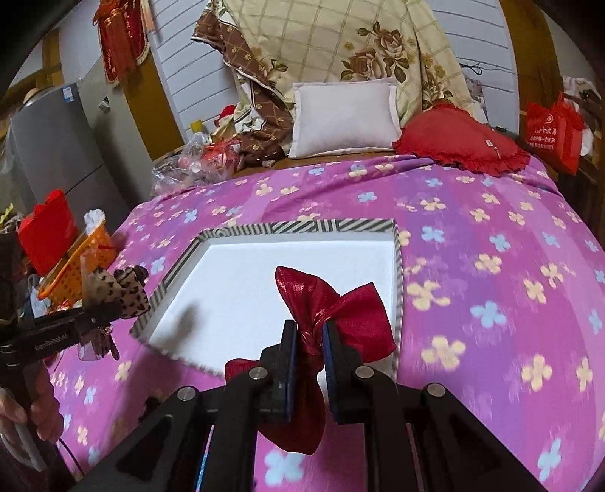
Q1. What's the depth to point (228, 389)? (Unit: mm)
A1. 65 millimetres

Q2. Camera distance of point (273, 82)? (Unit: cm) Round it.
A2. 72 centimetres

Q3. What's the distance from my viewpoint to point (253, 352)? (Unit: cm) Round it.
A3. 24 centimetres

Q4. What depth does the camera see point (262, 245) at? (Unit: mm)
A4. 368 millimetres

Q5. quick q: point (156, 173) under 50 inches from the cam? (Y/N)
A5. Y

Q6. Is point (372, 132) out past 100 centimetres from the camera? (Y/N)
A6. N

